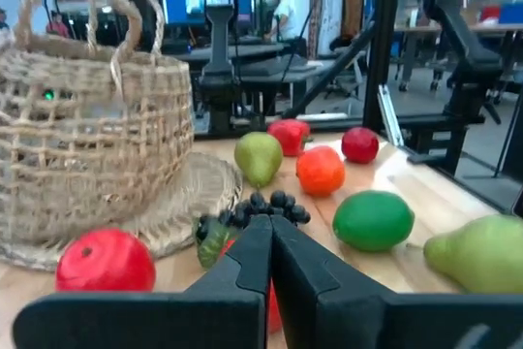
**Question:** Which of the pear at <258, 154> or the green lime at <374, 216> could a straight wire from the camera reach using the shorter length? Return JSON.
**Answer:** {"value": "the green lime"}

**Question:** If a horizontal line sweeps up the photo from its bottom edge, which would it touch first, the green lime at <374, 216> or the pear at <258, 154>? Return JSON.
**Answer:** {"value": "the green lime"}

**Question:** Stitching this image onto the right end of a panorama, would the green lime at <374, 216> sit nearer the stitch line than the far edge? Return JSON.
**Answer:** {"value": "no"}

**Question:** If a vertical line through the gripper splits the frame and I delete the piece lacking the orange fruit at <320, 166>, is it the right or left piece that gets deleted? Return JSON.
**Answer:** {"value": "left"}

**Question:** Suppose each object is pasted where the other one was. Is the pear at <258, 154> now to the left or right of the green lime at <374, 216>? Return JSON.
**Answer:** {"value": "right"}

